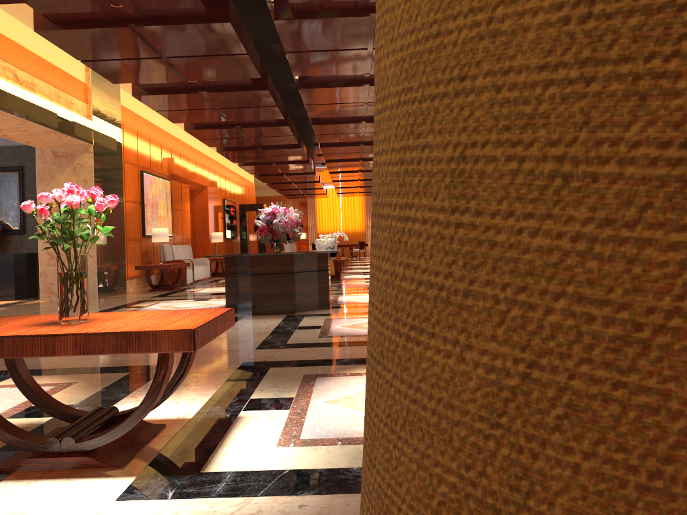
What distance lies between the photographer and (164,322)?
241 centimetres

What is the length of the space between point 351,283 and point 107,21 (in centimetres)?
697

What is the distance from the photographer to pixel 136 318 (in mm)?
2596

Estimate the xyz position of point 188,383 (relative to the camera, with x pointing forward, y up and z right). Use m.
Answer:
(3.65, -0.92, -0.95)

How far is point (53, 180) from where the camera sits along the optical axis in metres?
10.6

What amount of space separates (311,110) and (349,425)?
8.83m

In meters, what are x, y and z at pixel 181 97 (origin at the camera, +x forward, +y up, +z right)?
(9.62, 2.20, -2.62)

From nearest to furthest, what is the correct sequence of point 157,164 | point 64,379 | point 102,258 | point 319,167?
point 64,379 < point 102,258 < point 157,164 < point 319,167

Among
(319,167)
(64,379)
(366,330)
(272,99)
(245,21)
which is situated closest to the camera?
(64,379)

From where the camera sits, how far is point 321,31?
22.6 ft

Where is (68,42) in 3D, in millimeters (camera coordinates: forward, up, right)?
(6914, 2224, -3203)

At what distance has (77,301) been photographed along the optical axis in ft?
8.10

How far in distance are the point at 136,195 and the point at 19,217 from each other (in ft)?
7.40

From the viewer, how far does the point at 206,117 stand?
11.1 meters

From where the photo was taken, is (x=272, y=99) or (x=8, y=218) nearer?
(x=272, y=99)

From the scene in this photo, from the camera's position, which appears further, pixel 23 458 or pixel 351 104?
pixel 351 104

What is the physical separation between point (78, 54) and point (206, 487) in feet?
22.1

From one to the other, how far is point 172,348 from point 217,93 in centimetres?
786

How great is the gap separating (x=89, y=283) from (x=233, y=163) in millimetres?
13645

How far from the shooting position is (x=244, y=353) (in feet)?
15.2

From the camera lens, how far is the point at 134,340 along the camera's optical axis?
85.7 inches

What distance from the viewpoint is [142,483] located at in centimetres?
211

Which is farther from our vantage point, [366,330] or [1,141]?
[1,141]
